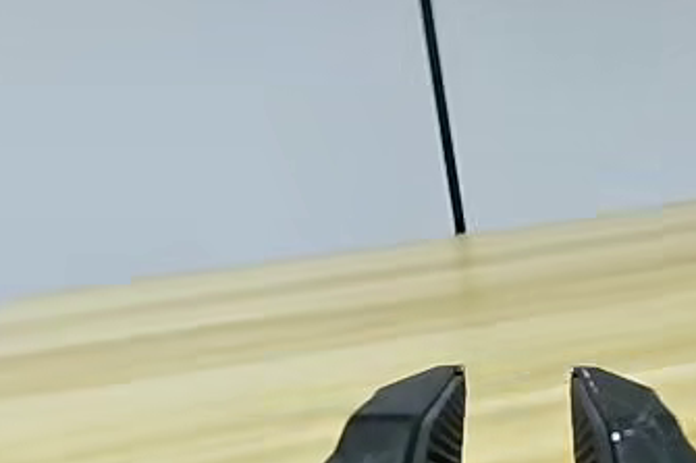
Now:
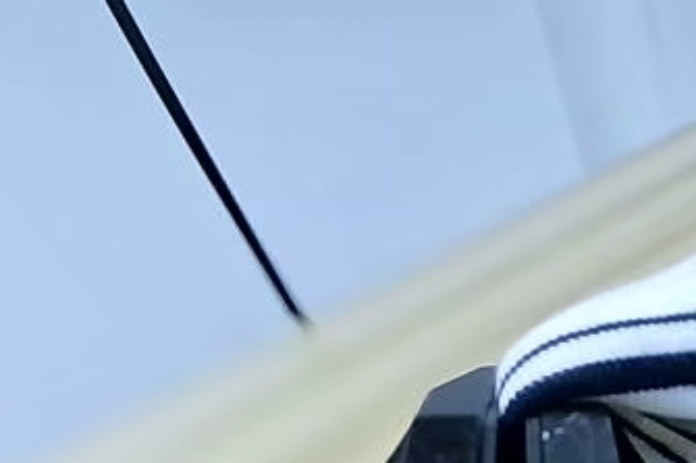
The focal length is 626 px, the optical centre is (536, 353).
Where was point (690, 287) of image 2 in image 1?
moved
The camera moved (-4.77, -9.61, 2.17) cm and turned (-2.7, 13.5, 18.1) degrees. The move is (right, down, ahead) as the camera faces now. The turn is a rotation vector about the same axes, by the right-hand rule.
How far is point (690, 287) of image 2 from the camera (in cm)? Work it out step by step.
Same point in image 1: it moved, so can't triangulate
Depth ~ 8.2 cm
